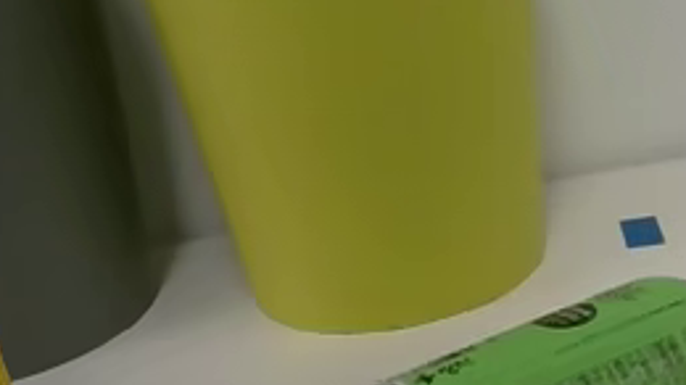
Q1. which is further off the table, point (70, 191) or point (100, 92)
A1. Point (100, 92)

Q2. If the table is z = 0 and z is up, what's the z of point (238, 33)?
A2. 0.151 m

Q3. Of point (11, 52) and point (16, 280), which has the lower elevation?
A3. Point (16, 280)

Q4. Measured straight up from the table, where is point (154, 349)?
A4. 0.000 m

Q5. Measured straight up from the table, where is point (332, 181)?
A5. 0.079 m

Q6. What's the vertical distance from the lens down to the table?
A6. 0.217 m

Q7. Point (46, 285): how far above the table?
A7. 0.045 m

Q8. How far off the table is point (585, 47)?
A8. 0.076 m

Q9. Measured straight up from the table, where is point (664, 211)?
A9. 0.000 m

